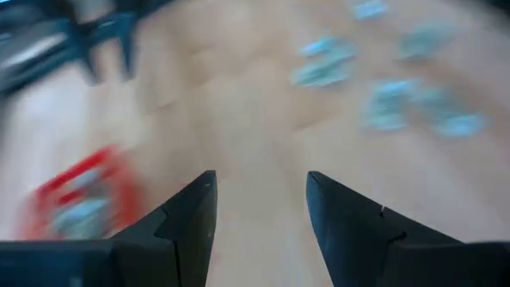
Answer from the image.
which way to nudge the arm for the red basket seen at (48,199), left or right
left

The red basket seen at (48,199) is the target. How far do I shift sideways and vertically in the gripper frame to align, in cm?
left by 22.3, down by 11.9

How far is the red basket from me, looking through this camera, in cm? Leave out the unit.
31.0

